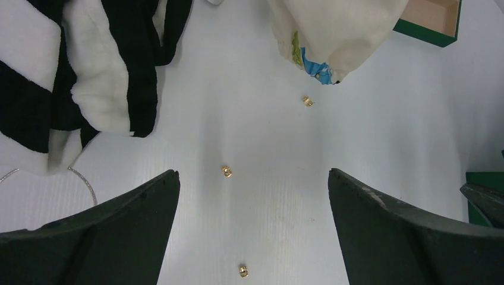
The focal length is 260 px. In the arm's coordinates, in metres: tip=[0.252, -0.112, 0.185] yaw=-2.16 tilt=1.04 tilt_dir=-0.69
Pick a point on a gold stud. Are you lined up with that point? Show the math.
Gold stud: at (226, 170)
Going straight down, the gripper lands at: (230, 179)
Offset right in the picture ≈ -0.004 m
Offset up in the picture ≈ 0.010 m
Picture right, in the arm's axes = (cos(yaw), sin(yaw)) = (cos(-2.16), sin(-2.16)) = (-0.556, -0.831)
Picture up, in the arm's axes = (-sin(yaw), cos(yaw)) = (0.831, -0.556)
Move = offset right · picture right + offset up · picture up = -0.004 · (-0.556, -0.831) + 0.010 · (0.831, -0.556) = (0.011, -0.002) m
Goal = tip + move = (0.252, -0.112) + (0.011, -0.002) = (0.263, -0.114) m
Length of the move = √(0.011² + (-0.002)²) = 0.011 m
Lined up (within 0.02 m)? 0.011 < 0.02, so yes
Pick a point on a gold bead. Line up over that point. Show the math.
Gold bead: at (243, 271)
Going straight down, the gripper lands at: (230, 179)
Offset right in the picture ≈ 0.018 m
Offset up in the picture ≈ -0.111 m
Picture right, in the arm's axes = (cos(yaw), sin(yaw)) = (cos(-2.16), sin(-2.16)) = (-0.556, -0.831)
Picture up, in the arm's axes = (-sin(yaw), cos(yaw)) = (0.831, -0.556)
Move = offset right · picture right + offset up · picture up = 0.018 · (-0.556, -0.831) + (-0.111) · (0.831, -0.556) = (-0.102, 0.047) m
Goal = tip + move = (0.252, -0.112) + (-0.102, 0.047) = (0.150, -0.065) m
Length of the move = √((-0.102)² + 0.047²) = 0.112 m
Lined up already (within 0.02 m)? 0.112 ≥ 0.02, so no
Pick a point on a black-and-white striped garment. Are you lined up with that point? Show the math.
Black-and-white striped garment: at (84, 47)
Going straight down, the gripper lands at: (230, 179)
Offset right in the picture ≈ -0.156 m
Offset up in the picture ≈ 0.135 m
Picture right, in the arm's axes = (cos(yaw), sin(yaw)) = (cos(-2.16), sin(-2.16)) = (-0.556, -0.831)
Picture up, in the arm's axes = (-sin(yaw), cos(yaw)) = (0.831, -0.556)
Move = offset right · picture right + offset up · picture up = -0.156 · (-0.556, -0.831) + 0.135 · (0.831, -0.556) = (0.199, 0.055) m
Goal = tip + move = (0.252, -0.112) + (0.199, 0.055) = (0.451, -0.057) m
Length of the move = √(0.199² + 0.055²) = 0.206 m
Lined up (within 0.02 m)? 0.206 ≥ 0.02, so no
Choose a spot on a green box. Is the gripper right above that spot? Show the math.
Green box: at (427, 23)
Going straight down, the gripper lands at: (230, 179)
Offset right in the picture ≈ 0.301 m
Offset up in the picture ≈ 0.236 m
Picture right, in the arm's axes = (cos(yaw), sin(yaw)) = (cos(-2.16), sin(-2.16)) = (-0.556, -0.831)
Picture up, in the arm's axes = (-sin(yaw), cos(yaw)) = (0.831, -0.556)
Move = offset right · picture right + offset up · picture up = 0.301 · (-0.556, -0.831) + 0.236 · (0.831, -0.556) = (0.029, -0.381) m
Goal = tip + move = (0.252, -0.112) + (0.029, -0.381) = (0.281, -0.493) m
Length of the move = √(0.029² + (-0.381)²) = 0.382 m
Lined up (within 0.02 m)? 0.382 ≥ 0.02, so no
